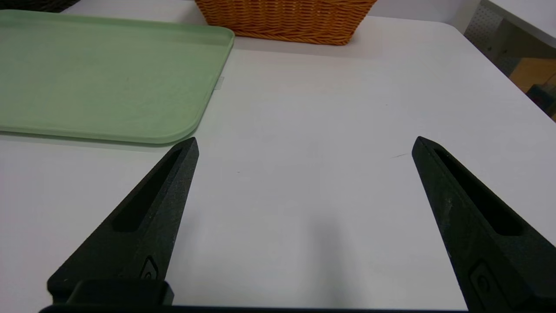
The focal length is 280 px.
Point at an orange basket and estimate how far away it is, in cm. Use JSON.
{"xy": [287, 20], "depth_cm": 41.2}
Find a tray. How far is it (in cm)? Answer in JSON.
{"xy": [100, 78], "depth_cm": 33.0}
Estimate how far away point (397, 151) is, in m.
0.274
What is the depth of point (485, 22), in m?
0.817
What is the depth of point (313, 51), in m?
0.424
